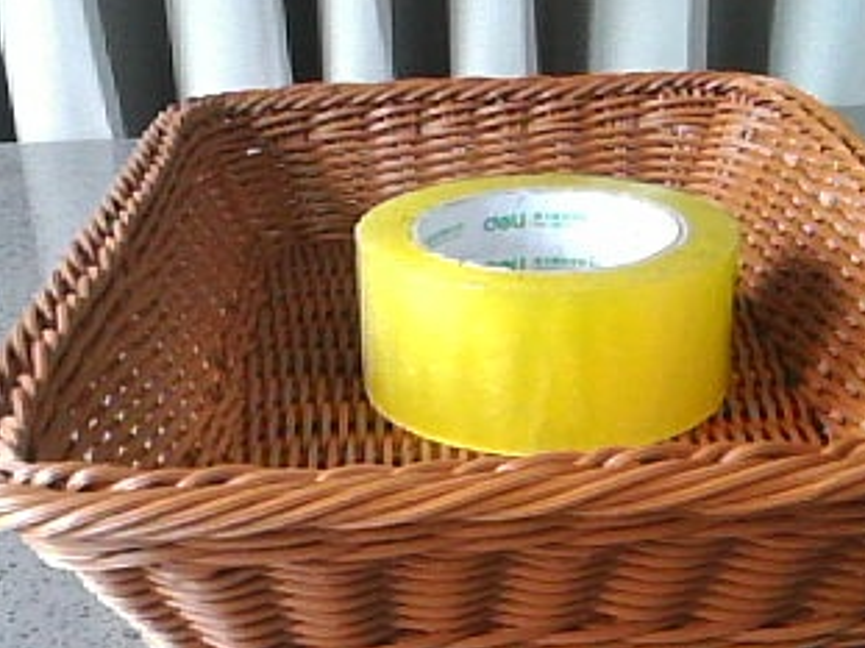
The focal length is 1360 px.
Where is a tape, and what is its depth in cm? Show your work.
Pixel: (543, 312)
Edges: (362, 315), (730, 315)
Span in pixels = 730 − 362 = 368 px
Real span ≈ 10.2 cm
Depth = focal length × real span ÷ span in pixels = 1360 × 10.2 ÷ 368 = 37.7 cm
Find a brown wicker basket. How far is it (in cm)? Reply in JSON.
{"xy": [173, 432], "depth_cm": 35.7}
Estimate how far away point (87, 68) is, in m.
0.723
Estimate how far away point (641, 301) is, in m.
0.348
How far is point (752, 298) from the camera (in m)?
0.471
